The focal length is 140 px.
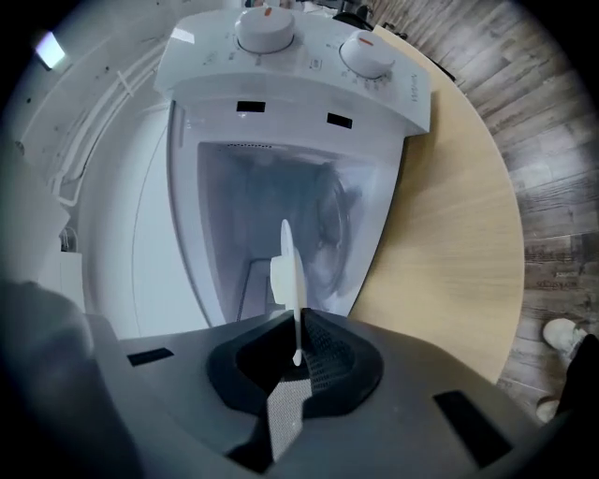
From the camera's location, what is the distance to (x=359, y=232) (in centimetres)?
17.1

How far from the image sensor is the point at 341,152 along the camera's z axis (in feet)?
0.390

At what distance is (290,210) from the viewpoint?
0.356 metres

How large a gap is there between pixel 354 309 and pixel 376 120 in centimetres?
28.6

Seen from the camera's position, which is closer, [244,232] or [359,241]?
[359,241]

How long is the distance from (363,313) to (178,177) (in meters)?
0.309

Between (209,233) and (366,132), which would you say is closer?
(366,132)

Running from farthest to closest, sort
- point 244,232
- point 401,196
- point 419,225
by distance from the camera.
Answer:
1. point 244,232
2. point 401,196
3. point 419,225

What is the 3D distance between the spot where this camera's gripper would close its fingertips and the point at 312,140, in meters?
0.141

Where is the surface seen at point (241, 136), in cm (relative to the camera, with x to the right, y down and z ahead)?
(-4.8, -8.6, 9.6)

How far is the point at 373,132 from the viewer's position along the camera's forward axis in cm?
10.8

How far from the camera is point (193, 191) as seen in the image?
106 millimetres

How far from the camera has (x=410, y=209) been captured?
0.139m

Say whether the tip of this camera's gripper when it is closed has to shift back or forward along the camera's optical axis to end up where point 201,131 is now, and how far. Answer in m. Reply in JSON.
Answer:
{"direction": "back", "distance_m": 0.021}

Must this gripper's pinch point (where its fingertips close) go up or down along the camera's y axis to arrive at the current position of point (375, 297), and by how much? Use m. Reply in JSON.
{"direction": "down", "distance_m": 0.034}

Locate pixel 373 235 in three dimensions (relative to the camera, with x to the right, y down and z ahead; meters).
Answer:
(0.095, -0.006, 0.171)

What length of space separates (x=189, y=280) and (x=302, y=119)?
203 millimetres

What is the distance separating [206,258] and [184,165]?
0.096 meters

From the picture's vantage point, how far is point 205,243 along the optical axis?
0.132 meters

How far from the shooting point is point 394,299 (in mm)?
156

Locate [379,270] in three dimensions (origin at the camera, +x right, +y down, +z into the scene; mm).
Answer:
(117, 45, 190)

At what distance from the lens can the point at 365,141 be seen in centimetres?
11.4

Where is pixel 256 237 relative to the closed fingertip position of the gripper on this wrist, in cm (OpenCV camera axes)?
(-11.4, -6.2, 27.7)

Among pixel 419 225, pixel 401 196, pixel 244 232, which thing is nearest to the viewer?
pixel 419 225

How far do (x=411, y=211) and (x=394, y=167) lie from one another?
2.13 inches

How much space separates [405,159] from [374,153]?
0.057 meters

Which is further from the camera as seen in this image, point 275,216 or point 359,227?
point 275,216
